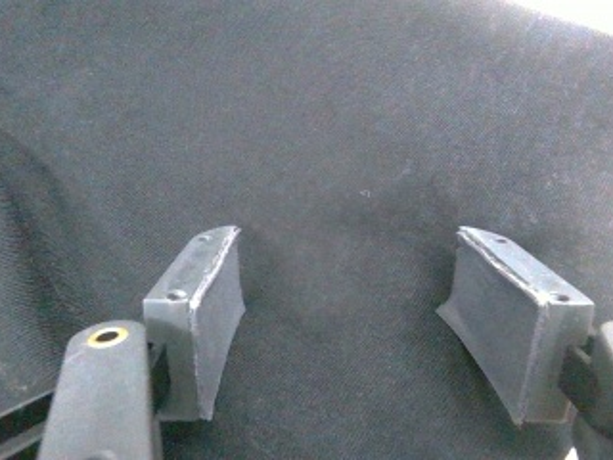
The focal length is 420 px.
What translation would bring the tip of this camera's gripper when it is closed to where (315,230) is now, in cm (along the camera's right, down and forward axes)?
(-0.6, -0.6, 2.7)

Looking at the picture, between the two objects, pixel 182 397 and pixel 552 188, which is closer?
pixel 182 397

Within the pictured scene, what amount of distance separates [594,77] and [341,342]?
5.71 inches

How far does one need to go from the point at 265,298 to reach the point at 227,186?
1.82 inches

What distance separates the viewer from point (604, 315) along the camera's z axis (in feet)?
0.378

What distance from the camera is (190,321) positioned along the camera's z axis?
7.2cm

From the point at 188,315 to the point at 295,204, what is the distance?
79 mm

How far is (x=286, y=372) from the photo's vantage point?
0.377ft

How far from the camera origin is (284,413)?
0.108 meters

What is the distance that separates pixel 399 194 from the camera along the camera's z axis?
14.4cm

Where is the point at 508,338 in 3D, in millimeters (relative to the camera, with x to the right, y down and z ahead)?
(39, 21, 81)

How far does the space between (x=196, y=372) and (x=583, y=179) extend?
0.140m

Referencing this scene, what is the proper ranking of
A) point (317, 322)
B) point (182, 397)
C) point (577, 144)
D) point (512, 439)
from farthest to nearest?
1. point (577, 144)
2. point (317, 322)
3. point (512, 439)
4. point (182, 397)

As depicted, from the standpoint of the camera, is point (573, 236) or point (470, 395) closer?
point (470, 395)

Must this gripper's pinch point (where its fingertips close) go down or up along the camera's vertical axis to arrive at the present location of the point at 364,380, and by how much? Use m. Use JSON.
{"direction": "down", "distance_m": 0.034}

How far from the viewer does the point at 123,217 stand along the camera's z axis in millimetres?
146

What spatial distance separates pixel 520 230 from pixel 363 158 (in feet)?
0.193

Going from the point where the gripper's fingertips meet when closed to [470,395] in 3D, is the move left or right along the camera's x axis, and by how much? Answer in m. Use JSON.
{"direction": "right", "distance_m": 0.033}

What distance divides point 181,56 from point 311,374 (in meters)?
0.139

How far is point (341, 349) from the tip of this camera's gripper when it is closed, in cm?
2.8

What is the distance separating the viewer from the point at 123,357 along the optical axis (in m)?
0.063

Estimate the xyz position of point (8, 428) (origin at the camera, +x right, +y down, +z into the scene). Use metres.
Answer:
(-0.046, 0.030, 0.063)

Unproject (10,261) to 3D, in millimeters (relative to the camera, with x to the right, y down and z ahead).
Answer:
(-89, 10, 125)

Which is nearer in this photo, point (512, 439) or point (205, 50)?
point (512, 439)

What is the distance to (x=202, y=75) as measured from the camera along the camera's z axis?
171 millimetres

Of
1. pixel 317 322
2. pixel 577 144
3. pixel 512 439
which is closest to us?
pixel 512 439

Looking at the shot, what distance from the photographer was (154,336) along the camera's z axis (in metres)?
0.072
